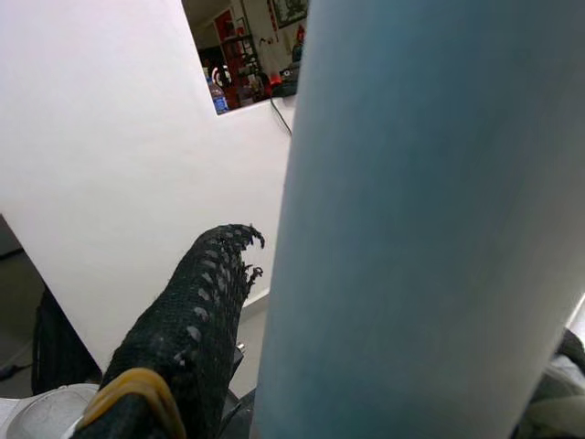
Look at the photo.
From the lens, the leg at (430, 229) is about 48 millimetres away.
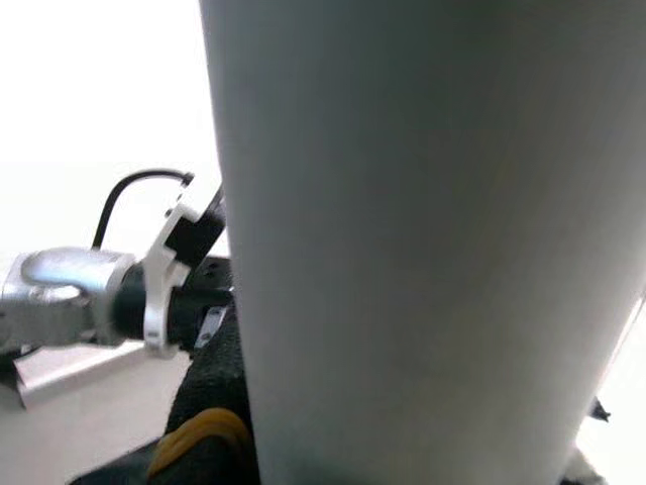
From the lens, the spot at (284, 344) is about 55 millimetres away.
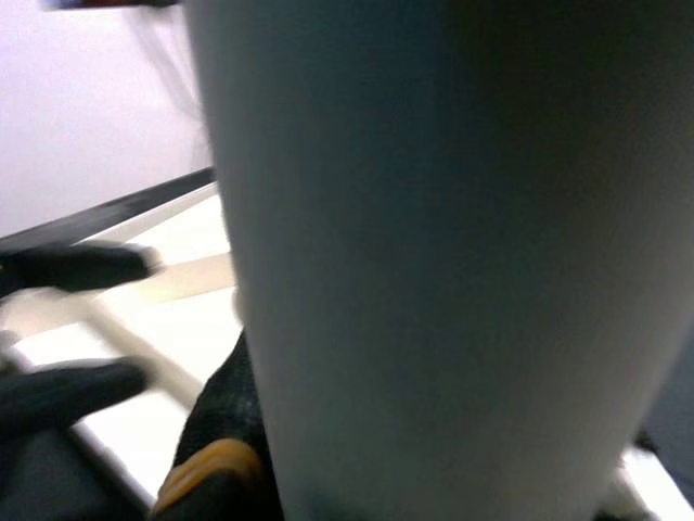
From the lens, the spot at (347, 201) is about 47 millimetres away.
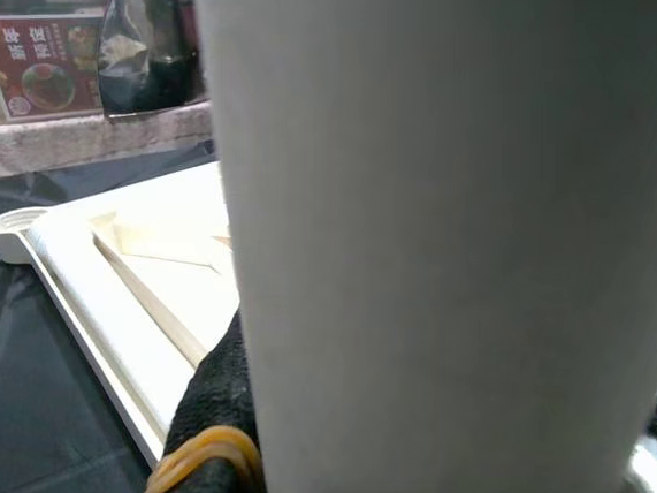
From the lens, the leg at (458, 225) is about 43 millimetres away.
